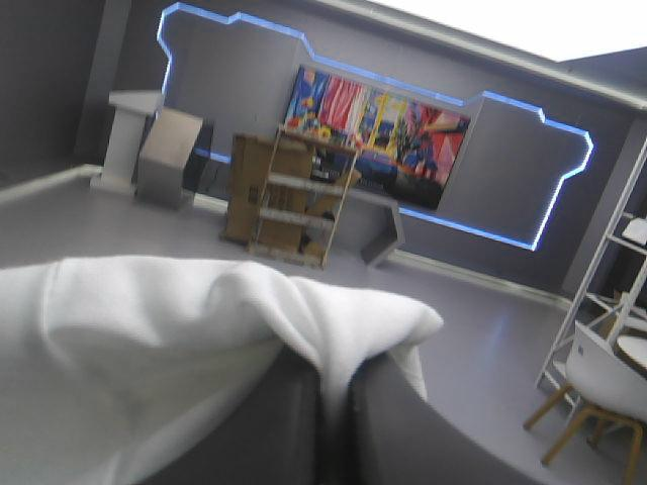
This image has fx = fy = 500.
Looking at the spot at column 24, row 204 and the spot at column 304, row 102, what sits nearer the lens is the spot at column 24, row 204.
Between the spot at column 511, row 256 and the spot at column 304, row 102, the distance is 2.99 metres.
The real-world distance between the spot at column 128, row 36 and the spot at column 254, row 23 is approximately 1.45 metres.
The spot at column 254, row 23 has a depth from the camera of 5.52 metres.
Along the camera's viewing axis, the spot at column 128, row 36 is 5.70 metres out.
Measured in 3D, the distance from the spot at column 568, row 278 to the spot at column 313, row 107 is 3.53 metres.
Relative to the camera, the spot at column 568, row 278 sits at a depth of 5.83 metres.
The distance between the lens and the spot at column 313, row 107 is 5.55 metres.
